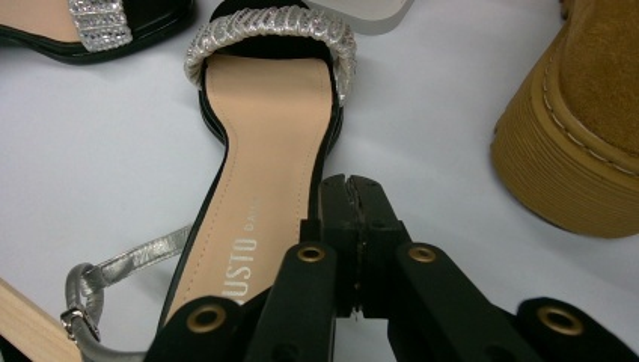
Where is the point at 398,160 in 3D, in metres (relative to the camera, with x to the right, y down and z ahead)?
(0.044, -0.011, 0.182)

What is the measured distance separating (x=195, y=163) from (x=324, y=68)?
9.3cm

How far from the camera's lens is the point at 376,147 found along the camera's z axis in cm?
18.7

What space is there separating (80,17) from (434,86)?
0.23 meters

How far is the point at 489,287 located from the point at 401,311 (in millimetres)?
105

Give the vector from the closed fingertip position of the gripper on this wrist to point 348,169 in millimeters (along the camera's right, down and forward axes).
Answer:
(8, -13, 70)

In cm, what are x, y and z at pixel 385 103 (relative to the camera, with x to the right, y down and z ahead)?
(4.0, -4.7, 19.9)

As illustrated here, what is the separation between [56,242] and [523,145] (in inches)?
9.44

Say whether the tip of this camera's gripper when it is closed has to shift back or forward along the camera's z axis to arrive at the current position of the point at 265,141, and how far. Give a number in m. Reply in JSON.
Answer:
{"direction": "forward", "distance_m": 0.053}

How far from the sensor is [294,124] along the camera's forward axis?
175 mm

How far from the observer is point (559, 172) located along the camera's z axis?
13.7 centimetres

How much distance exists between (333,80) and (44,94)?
0.643 feet

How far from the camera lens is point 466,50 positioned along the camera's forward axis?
0.21m

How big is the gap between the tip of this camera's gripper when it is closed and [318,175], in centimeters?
3.8

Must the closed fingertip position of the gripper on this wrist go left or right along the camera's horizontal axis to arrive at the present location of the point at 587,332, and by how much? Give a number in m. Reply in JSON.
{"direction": "right", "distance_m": 0.034}

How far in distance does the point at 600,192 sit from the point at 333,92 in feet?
0.42

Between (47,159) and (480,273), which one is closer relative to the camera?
(480,273)

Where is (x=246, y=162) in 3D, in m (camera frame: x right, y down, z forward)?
(-0.034, -0.009, 0.153)

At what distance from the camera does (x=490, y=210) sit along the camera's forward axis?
0.17 metres

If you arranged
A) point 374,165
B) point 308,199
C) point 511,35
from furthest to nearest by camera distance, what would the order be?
point 511,35, point 374,165, point 308,199

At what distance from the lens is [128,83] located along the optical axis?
219mm

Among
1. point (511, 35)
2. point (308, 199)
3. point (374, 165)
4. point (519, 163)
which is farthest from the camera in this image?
point (511, 35)

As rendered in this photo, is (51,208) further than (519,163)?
Yes

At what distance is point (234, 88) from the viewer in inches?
7.53

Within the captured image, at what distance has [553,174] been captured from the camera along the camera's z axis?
0.14 meters

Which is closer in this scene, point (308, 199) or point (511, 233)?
point (308, 199)

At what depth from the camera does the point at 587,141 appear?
0.13 meters
